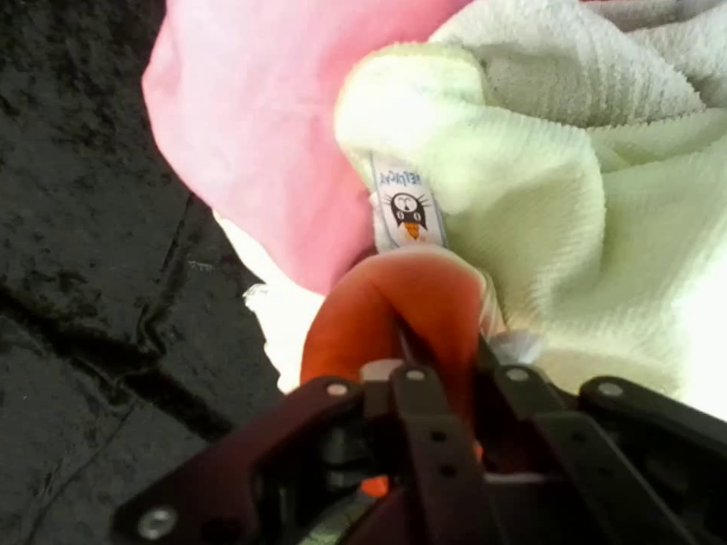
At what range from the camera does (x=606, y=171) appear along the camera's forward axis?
187 mm

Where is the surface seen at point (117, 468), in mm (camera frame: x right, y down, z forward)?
(-165, 131, 362)

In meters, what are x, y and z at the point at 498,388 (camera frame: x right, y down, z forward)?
(0.030, 0.026, 0.126)

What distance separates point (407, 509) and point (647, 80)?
161 mm

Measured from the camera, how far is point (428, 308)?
0.481ft

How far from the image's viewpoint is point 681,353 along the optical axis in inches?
6.03

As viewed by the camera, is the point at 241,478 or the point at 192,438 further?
the point at 192,438

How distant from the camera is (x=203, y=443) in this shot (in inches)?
13.83

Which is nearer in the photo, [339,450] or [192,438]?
[339,450]

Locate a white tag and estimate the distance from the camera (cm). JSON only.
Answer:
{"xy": [409, 209], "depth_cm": 19.1}

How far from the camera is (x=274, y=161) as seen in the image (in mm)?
212

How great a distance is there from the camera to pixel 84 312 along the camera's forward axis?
0.331 meters

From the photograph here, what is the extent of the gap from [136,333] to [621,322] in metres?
0.274

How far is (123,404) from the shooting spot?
0.347 m

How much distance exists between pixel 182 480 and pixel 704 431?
3.82 inches

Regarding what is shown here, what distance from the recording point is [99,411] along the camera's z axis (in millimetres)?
350

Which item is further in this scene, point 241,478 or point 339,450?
point 339,450
